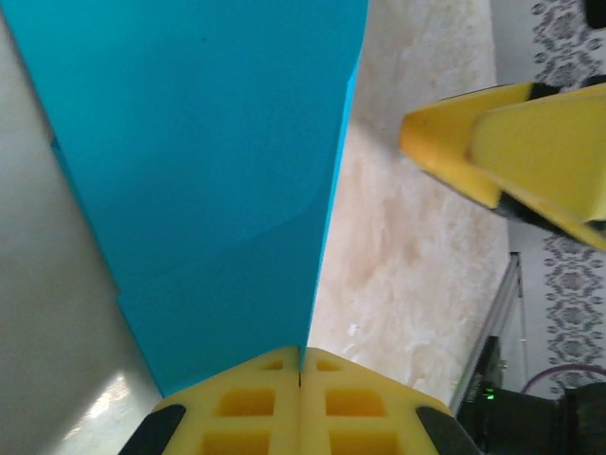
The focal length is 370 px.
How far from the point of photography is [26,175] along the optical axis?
81mm

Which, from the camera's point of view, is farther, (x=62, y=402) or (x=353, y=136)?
(x=353, y=136)

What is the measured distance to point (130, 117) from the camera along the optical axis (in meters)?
0.087

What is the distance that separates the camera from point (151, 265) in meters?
0.094

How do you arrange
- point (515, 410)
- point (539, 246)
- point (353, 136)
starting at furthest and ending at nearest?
point (539, 246) > point (515, 410) > point (353, 136)

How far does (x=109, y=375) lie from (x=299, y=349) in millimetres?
50

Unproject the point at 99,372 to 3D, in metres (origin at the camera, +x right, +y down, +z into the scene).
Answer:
(-0.049, 0.035, 0.093)

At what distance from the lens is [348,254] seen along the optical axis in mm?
186

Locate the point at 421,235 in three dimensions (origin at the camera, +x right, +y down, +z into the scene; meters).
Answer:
(0.089, 0.003, 0.265)

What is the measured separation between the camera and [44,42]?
0.080 metres

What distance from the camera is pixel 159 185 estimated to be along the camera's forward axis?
3.55 inches

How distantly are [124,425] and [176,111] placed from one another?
82 millimetres

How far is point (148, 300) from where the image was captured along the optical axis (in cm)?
9.6

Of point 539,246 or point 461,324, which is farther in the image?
point 539,246

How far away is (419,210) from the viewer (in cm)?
26.2

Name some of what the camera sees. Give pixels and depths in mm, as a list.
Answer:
- paper [209,161]: 90 mm

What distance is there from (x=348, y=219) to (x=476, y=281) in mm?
262
